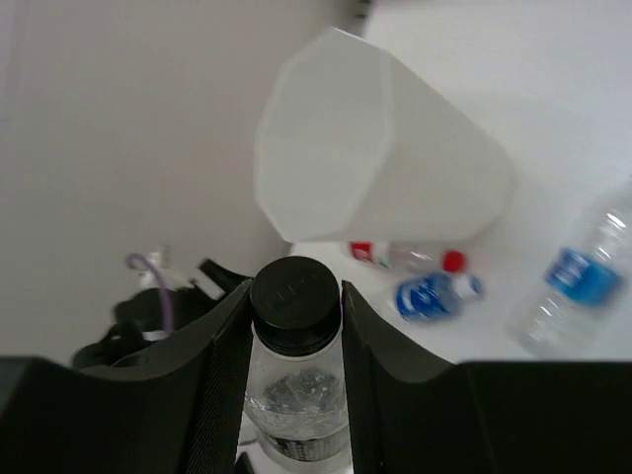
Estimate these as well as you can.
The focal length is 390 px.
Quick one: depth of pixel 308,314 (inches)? 4.9 in
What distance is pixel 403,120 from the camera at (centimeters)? 32.5 cm
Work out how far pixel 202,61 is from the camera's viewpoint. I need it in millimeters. 706 mm
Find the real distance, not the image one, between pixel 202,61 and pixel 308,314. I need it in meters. 0.713 m
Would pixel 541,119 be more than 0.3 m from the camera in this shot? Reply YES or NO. YES
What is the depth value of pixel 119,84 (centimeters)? 64.4 cm
